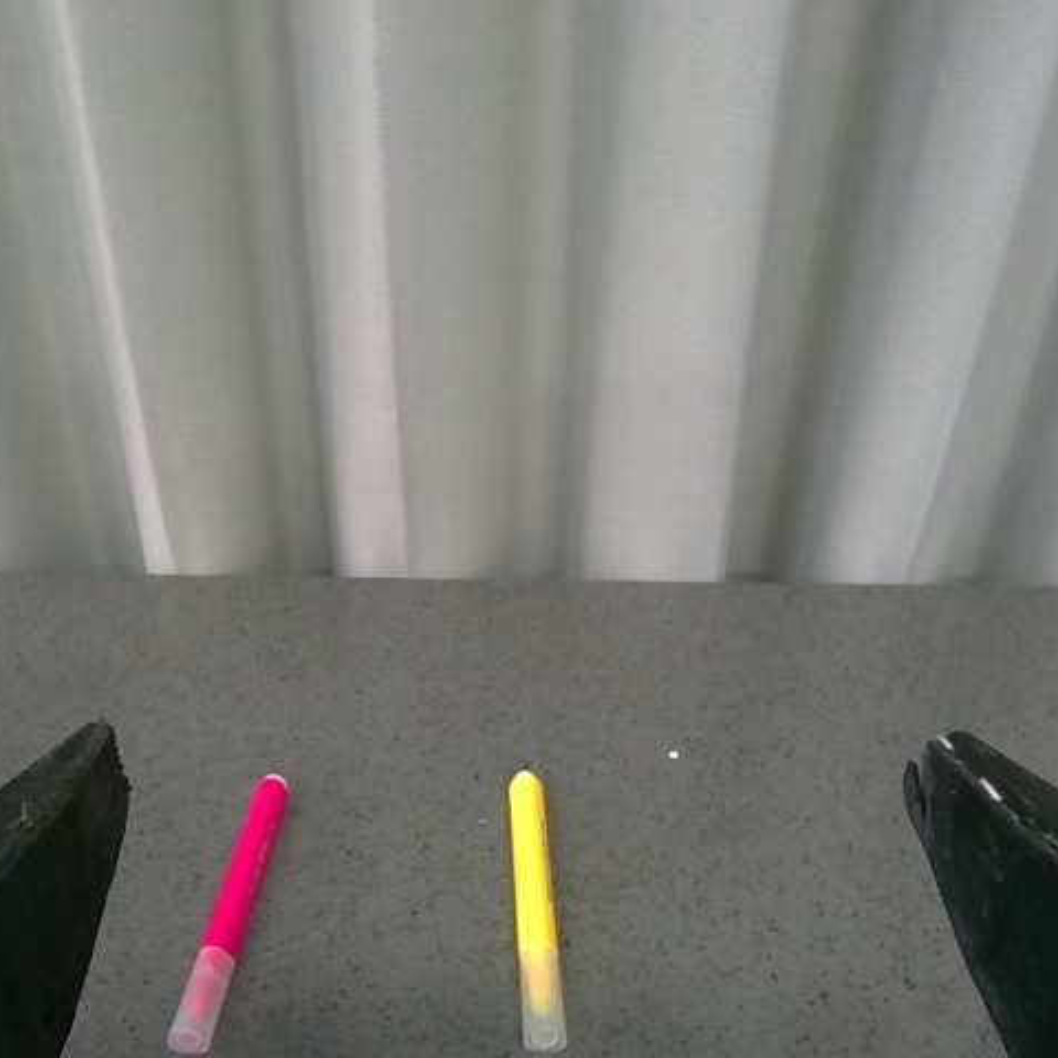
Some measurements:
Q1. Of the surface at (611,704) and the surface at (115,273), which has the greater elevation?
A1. surface at (115,273)

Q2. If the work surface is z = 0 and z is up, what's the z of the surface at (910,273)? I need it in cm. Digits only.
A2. 20.2

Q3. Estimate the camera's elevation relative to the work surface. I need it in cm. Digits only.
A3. 33.4

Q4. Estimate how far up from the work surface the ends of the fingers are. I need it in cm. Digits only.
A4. 26.6

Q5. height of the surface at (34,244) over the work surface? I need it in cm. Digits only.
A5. 21.9

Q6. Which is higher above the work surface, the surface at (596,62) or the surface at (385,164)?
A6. surface at (596,62)

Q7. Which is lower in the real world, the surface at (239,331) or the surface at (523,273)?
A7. surface at (239,331)

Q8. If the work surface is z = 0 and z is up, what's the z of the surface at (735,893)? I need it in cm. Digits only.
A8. 0.0

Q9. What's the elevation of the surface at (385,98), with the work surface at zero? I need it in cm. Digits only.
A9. 30.1

